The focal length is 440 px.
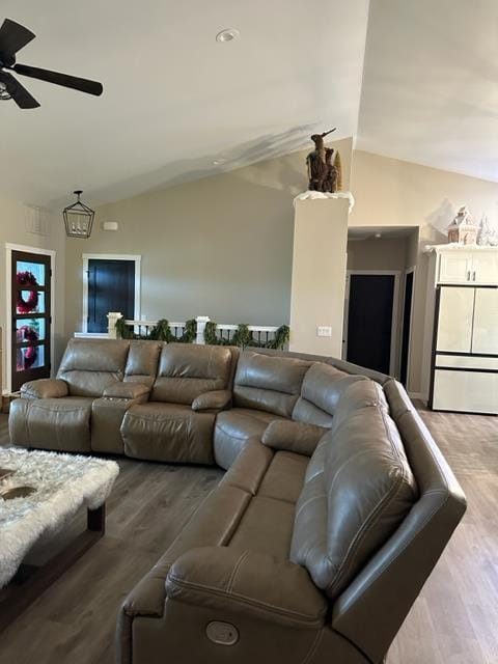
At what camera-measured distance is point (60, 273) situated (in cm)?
719

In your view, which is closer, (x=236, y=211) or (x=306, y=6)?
(x=306, y=6)

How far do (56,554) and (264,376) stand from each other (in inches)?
84.6

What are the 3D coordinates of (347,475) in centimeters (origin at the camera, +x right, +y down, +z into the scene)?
(33, 48, 148)

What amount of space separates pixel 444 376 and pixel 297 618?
17.8 feet

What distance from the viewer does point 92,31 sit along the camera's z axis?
326 cm

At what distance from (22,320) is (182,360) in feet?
10.7

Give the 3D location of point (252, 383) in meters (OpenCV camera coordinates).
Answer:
(0.03, 0.47, 4.07)

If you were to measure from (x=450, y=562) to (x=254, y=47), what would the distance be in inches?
167

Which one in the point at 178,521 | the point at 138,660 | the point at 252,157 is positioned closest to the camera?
the point at 138,660

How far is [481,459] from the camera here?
4277 mm

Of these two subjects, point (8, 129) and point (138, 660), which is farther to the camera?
point (8, 129)

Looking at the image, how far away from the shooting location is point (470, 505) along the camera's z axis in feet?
10.8

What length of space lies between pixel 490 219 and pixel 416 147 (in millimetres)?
1538

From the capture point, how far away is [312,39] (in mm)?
3988

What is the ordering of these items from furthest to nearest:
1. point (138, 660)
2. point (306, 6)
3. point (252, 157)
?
1. point (252, 157)
2. point (306, 6)
3. point (138, 660)

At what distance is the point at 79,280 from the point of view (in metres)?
7.33

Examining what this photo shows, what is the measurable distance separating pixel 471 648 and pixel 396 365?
629 centimetres

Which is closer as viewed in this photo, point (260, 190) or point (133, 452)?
point (133, 452)

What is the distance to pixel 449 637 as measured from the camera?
6.44 feet

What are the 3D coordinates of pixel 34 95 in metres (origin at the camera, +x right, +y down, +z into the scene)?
(-1.93, -2.12, 3.96)

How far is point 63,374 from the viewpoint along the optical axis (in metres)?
4.53

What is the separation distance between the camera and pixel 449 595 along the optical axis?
2264 millimetres
